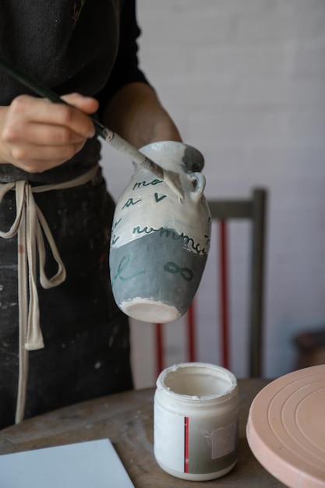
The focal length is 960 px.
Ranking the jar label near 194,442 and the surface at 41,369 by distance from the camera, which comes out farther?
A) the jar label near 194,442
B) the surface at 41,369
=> B) the surface at 41,369
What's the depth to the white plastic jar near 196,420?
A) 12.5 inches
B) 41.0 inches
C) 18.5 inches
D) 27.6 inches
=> B) 41.0 inches
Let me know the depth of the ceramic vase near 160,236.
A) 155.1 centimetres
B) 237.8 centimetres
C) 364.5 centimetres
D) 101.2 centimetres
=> D) 101.2 centimetres
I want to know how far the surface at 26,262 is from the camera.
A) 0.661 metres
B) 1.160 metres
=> B) 1.160 metres
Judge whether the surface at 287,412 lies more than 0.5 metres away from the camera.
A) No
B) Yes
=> B) Yes
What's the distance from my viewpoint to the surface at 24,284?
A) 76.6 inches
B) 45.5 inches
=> B) 45.5 inches
